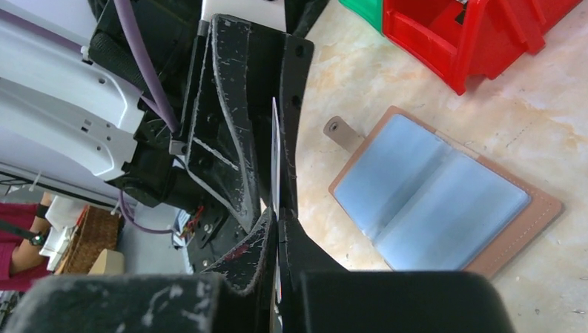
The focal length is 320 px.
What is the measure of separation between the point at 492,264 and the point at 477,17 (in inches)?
5.95

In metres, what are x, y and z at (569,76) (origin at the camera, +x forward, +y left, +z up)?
(0.209, -0.179, 0.059)

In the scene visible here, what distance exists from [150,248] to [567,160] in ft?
2.136

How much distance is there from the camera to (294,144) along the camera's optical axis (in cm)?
19.6

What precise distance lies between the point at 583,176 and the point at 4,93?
0.487 m

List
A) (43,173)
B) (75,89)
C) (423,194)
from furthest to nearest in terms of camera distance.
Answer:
(43,173) > (75,89) > (423,194)

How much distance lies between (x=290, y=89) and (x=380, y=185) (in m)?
0.121

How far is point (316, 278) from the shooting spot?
0.034 metres

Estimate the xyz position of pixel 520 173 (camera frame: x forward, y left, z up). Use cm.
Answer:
(20.8, -14.7, -0.4)

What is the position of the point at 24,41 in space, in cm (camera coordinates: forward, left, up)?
(25.5, 21.8, 10.2)

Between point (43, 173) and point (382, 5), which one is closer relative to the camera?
point (382, 5)

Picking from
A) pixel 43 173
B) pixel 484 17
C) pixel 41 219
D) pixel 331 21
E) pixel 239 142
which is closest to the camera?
pixel 239 142

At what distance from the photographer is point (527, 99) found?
22.2cm

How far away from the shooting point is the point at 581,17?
0.217 metres

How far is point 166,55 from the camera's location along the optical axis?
0.245 metres

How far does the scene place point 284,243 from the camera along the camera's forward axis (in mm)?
99

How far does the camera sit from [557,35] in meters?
0.224

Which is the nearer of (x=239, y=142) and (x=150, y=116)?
(x=239, y=142)

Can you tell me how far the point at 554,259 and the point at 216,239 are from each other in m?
0.378

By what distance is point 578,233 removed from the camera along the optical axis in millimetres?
176

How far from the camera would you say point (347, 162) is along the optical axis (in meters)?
0.329

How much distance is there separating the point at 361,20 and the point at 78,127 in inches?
14.46

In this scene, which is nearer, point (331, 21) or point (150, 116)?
point (150, 116)
